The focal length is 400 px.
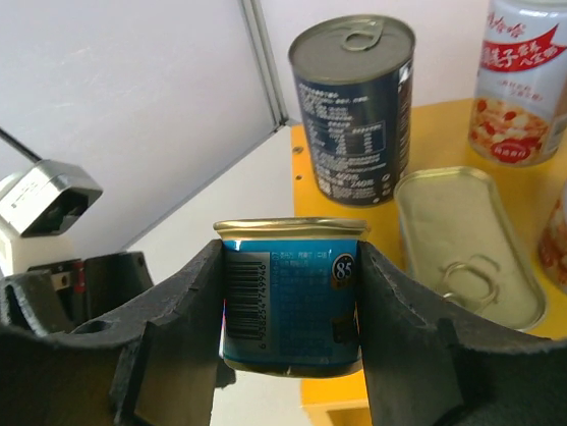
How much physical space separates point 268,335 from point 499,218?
0.485ft

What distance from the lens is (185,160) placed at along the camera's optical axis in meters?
0.869

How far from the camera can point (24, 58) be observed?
586 mm

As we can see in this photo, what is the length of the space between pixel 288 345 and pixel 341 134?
14.9 centimetres

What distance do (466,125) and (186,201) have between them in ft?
2.274

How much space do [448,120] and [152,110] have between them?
1.951 ft

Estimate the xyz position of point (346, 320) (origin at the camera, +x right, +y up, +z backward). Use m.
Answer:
(0.019, -0.033, -0.121)

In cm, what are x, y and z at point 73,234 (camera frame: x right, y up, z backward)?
(-40.4, -4.2, -77.7)

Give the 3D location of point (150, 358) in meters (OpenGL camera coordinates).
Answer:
(-0.021, -0.023, -0.065)

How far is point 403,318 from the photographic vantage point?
7.9 centimetres

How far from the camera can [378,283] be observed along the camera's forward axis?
0.104 meters

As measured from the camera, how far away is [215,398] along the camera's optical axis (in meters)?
0.569

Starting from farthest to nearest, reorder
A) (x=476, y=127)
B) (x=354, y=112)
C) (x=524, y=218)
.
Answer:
(x=476, y=127)
(x=524, y=218)
(x=354, y=112)

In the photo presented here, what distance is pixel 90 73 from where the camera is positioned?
0.655 m

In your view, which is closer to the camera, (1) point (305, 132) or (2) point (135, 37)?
(1) point (305, 132)

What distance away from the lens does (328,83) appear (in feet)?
0.700

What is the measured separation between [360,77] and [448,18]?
399 millimetres

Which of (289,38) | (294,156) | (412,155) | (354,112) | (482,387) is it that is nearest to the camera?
(482,387)

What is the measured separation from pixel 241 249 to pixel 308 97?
5.22 inches

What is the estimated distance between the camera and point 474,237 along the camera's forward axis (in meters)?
0.200

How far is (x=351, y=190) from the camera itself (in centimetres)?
27.3

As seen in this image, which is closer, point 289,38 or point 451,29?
point 451,29

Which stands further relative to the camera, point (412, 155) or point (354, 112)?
point (412, 155)
